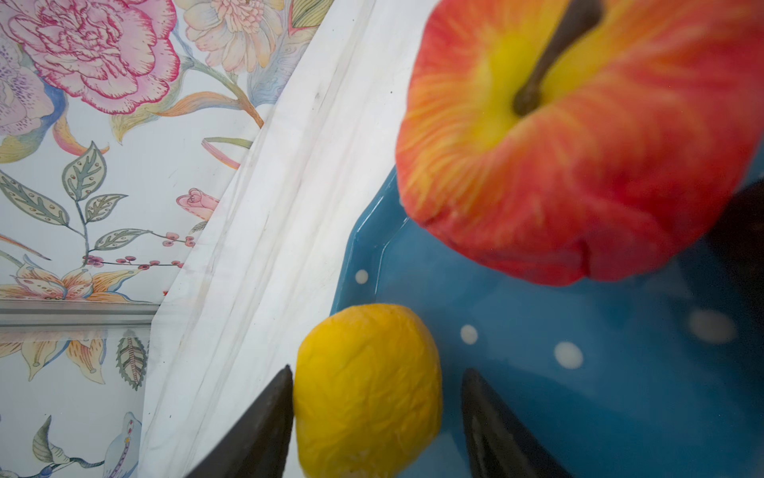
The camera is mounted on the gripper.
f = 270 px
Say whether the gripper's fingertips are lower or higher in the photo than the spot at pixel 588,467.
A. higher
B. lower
A
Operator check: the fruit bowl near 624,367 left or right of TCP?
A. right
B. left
A
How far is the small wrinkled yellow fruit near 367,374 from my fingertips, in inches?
1.0 inches
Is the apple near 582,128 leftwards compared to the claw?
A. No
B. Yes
A
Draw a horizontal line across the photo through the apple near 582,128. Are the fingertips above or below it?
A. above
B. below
B
